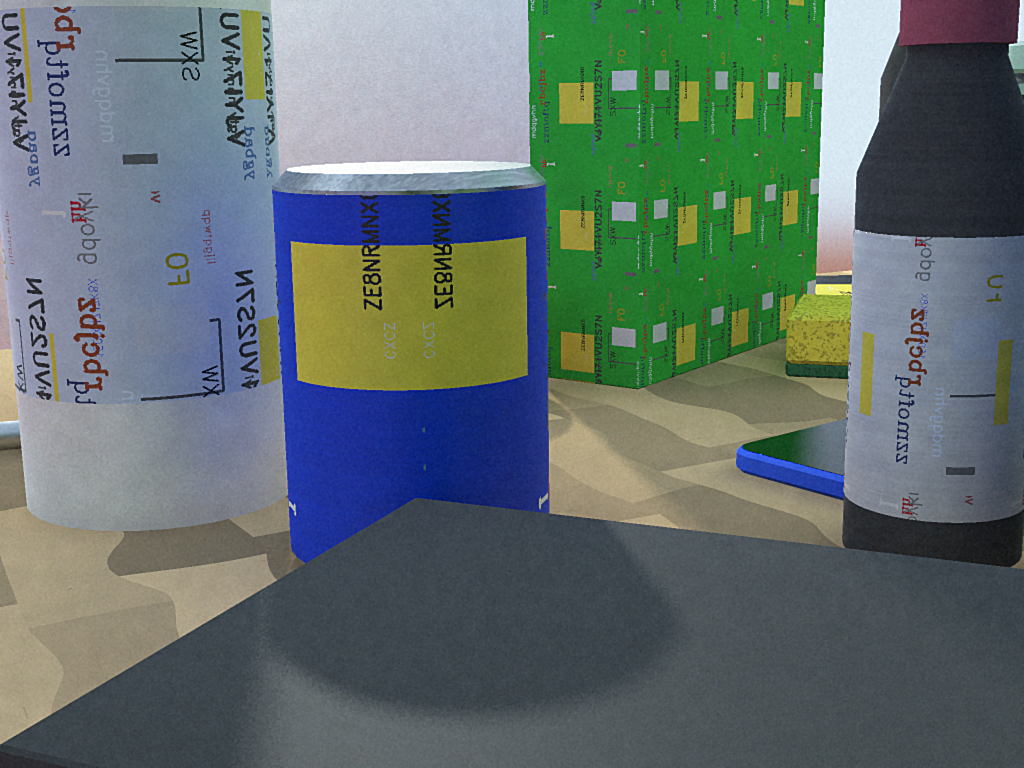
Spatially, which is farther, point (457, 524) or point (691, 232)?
point (691, 232)

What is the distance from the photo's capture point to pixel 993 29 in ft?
1.11

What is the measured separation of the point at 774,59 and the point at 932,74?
13.06 inches

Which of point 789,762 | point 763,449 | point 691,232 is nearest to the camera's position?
point 789,762

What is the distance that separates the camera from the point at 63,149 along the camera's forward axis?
38.2 cm

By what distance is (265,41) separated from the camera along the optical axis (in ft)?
1.35

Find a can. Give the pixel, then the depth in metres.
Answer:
(411,340), 0.332 metres

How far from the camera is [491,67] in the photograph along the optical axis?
436.7 centimetres

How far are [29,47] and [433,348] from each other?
154 millimetres

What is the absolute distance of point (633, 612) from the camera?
0.26 m

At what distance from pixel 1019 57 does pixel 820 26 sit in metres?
0.11

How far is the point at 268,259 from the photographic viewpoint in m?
0.42

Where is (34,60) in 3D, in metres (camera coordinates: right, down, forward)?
(-0.137, -0.093, 0.379)

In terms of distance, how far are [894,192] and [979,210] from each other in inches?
0.86

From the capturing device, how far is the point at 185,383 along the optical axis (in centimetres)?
40.0

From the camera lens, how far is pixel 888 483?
360 mm

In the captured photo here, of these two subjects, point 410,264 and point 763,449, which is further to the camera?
point 763,449

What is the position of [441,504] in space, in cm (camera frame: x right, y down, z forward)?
(-1.8, 3.0, 32.9)
